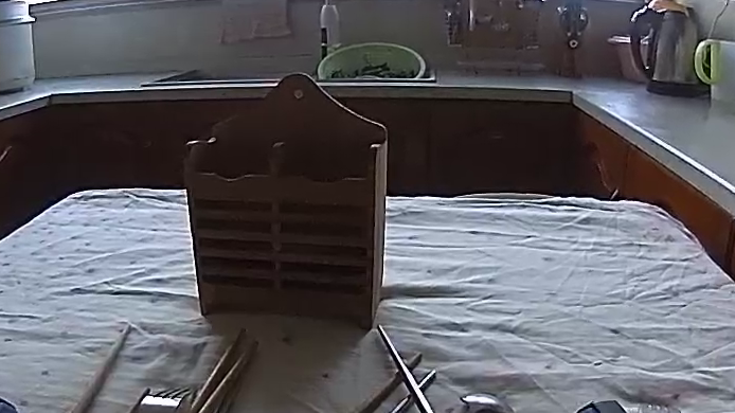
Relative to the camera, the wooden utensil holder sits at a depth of 18.7 inches.
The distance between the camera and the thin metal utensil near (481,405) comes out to 14.5 inches.
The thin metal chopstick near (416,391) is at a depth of 15.3 inches.
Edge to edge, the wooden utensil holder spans 5.9 inches.
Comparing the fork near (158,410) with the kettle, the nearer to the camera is the fork.
